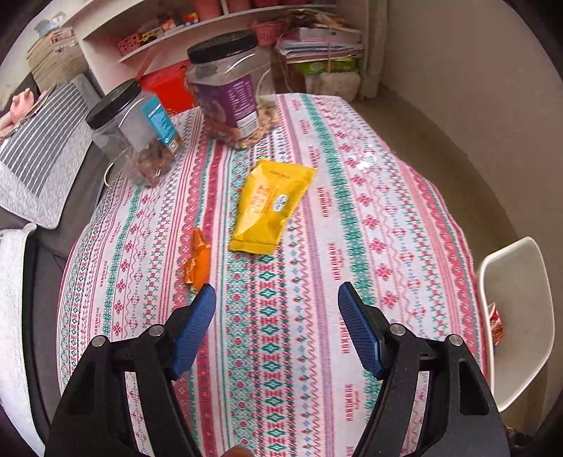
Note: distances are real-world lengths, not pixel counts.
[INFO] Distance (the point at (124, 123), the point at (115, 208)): 16.8 cm
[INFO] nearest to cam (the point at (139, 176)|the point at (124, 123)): The point at (124, 123)
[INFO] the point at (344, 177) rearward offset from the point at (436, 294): 7.3 cm
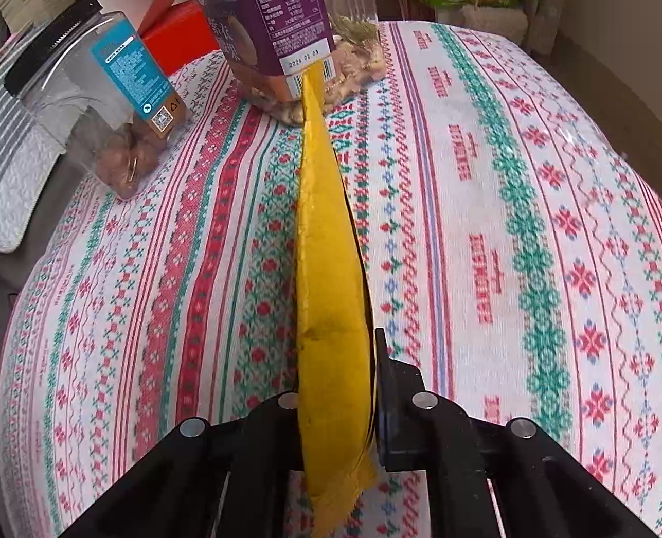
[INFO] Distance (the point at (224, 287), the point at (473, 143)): 15.2 cm
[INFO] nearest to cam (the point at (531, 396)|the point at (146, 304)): The point at (531, 396)
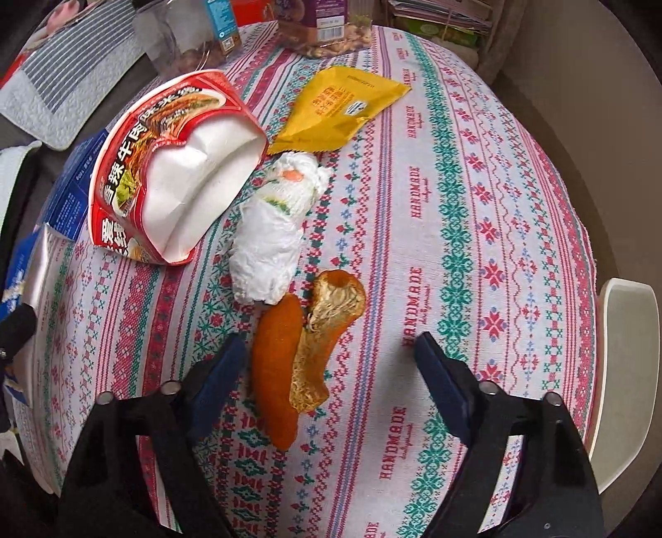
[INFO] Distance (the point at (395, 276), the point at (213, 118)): 12.0 cm
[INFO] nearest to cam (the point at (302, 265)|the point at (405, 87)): The point at (302, 265)
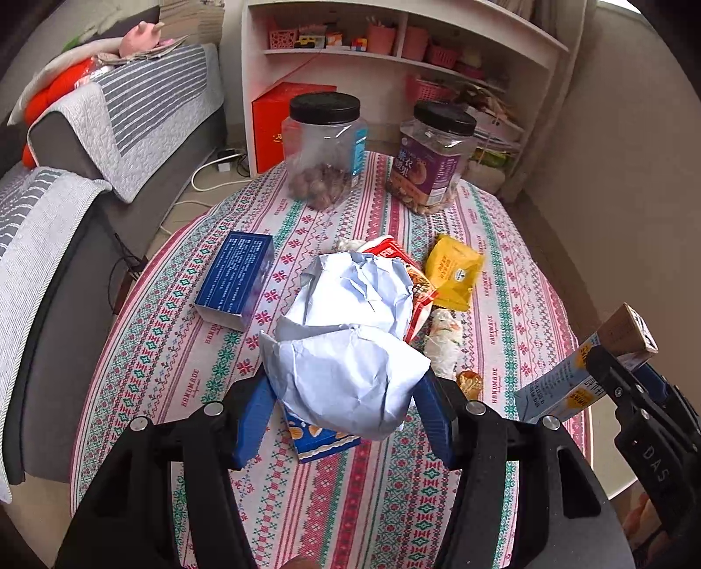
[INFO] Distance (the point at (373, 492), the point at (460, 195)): 48.0 cm
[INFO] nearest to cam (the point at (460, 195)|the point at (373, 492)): The point at (373, 492)
